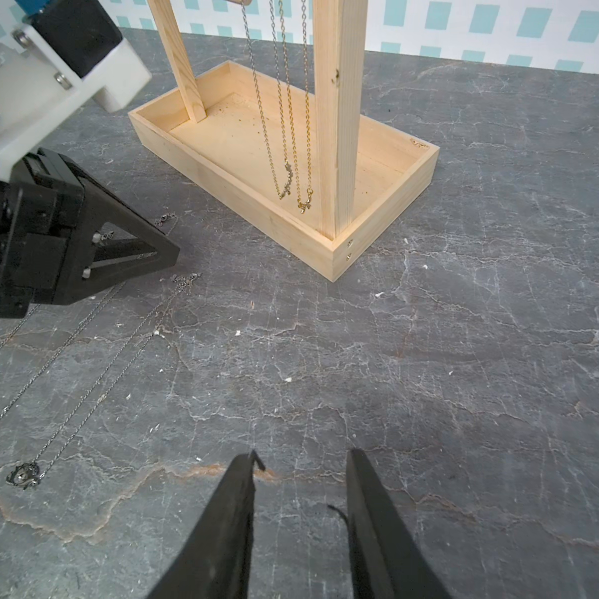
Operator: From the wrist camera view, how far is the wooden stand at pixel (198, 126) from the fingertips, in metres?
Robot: 0.429 metres
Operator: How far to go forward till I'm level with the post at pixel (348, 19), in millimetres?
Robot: 137 millimetres
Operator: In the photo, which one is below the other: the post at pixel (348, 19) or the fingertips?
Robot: The fingertips
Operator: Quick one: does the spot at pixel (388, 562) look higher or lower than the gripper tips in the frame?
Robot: Lower
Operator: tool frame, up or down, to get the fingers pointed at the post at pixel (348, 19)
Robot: Up
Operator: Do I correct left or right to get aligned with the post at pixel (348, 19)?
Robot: Right
